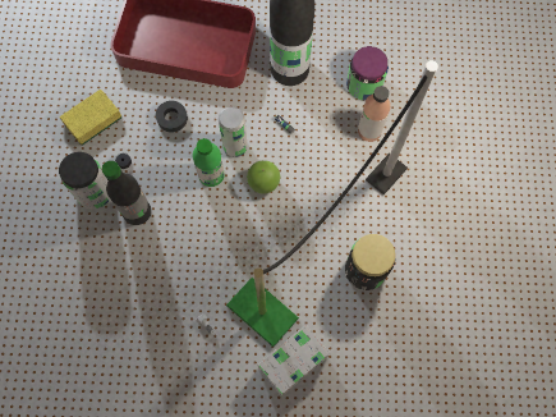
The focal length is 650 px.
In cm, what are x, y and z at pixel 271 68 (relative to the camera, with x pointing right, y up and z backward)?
(-1.4, 30.9, -146.6)

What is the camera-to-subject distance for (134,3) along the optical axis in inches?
60.57

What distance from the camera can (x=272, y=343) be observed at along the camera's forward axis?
1273mm

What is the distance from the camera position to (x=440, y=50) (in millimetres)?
1513

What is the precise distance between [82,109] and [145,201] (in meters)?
0.27

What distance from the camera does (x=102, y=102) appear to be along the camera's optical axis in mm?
1427

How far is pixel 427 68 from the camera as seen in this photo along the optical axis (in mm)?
997

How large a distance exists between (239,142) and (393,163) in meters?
0.32

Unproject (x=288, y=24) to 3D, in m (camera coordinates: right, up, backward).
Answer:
(0.020, 0.350, -1.266)

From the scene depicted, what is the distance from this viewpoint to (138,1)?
60.78 inches

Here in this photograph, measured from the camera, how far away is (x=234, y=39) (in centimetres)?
151.6

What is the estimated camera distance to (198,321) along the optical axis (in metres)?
1.29

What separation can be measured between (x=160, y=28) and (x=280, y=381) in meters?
0.84

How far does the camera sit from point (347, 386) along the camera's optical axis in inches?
49.60

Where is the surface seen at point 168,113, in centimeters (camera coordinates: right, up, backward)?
(-24.1, 20.8, -145.5)

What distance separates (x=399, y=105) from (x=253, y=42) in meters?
0.36
